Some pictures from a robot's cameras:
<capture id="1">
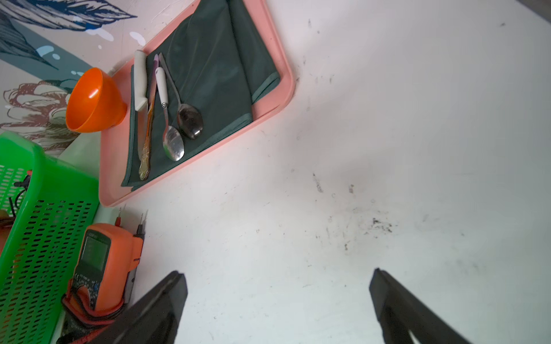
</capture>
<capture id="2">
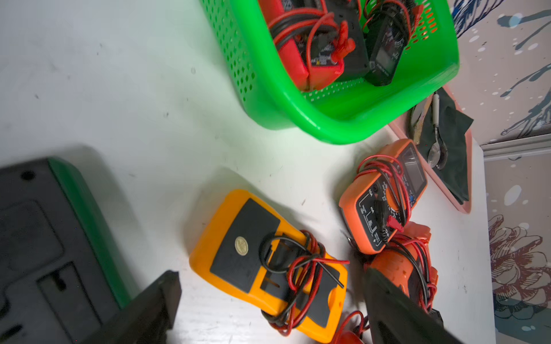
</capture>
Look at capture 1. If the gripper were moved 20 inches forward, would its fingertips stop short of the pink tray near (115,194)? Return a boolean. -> false
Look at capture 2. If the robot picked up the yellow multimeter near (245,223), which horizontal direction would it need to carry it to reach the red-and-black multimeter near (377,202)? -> right
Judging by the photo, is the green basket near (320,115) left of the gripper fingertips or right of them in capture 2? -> right
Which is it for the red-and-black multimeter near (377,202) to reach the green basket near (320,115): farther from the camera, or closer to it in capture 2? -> closer
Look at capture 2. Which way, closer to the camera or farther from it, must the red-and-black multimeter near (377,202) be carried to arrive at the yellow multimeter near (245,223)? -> closer
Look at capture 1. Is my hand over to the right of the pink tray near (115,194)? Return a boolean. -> true
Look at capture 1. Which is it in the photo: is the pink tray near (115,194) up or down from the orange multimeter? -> up
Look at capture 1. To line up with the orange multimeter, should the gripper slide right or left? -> left
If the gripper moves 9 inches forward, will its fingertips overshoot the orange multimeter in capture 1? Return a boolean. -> true
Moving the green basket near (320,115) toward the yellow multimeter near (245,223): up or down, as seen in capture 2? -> down
